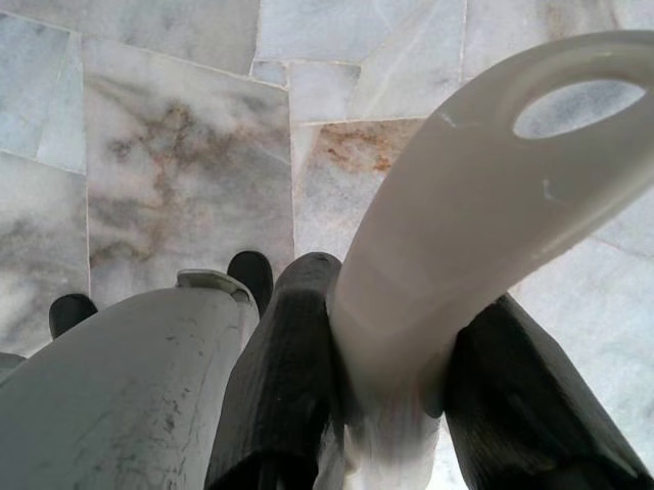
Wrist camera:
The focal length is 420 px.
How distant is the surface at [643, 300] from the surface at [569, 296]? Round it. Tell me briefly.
Straight-line distance, the surface at [569, 296] to the surface at [643, 300]: 5 inches.
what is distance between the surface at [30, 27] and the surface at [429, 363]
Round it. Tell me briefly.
Between the surface at [30, 27] and the surface at [429, 363], the distance is 32 inches.
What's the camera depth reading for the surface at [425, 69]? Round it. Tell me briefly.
The surface at [425, 69] is at a depth of 26 inches.
